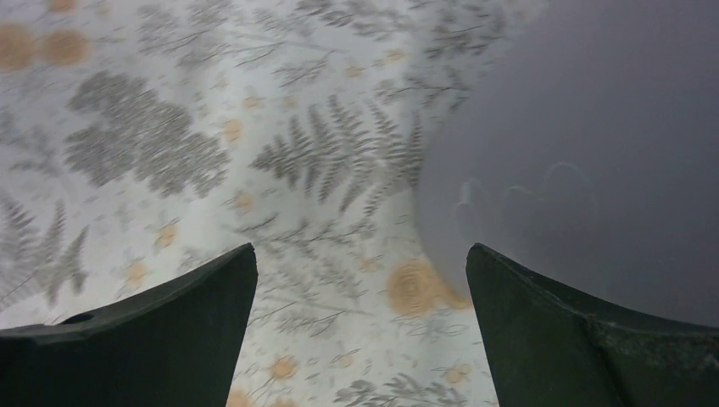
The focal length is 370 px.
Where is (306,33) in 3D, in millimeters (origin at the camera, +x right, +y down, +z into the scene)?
(-48, -148, 309)

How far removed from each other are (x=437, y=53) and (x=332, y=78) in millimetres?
97

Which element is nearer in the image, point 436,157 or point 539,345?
point 539,345

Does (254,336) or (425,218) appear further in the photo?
(425,218)

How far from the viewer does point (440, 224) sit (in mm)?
304

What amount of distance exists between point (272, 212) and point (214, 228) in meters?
0.045

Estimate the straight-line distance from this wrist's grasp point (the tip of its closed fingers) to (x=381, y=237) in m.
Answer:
0.150

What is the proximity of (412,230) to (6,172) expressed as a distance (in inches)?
12.16

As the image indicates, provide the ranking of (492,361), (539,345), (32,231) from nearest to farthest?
(539,345)
(492,361)
(32,231)

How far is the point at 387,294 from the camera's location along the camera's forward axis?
295 mm

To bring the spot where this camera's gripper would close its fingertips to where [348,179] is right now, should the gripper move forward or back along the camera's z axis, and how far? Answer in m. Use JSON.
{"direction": "forward", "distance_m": 0.151}

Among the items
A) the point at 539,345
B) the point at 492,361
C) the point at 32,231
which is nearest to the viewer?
the point at 539,345

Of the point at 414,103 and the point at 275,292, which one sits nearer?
the point at 275,292

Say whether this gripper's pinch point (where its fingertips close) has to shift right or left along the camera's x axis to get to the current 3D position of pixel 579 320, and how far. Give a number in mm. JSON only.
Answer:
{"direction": "right", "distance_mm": 44}

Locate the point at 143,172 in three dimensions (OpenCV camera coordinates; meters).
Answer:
(-0.169, -0.027, 0.280)

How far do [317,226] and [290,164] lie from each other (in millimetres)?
55

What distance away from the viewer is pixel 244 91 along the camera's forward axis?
0.974 feet

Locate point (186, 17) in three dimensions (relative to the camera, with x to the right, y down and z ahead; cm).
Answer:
(-14.4, -15.6, 29.7)

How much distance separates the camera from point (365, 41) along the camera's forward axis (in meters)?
0.315

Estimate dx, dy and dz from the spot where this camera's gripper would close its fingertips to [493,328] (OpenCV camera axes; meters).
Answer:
(0.044, 0.022, -0.029)

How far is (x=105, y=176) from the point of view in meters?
0.276

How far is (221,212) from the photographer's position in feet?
0.934

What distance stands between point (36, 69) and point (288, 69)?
19.1cm

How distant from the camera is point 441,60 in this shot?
323 millimetres

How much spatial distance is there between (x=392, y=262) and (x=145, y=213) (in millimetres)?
195

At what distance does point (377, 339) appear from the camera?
11.41 inches

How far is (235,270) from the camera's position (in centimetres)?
12.5
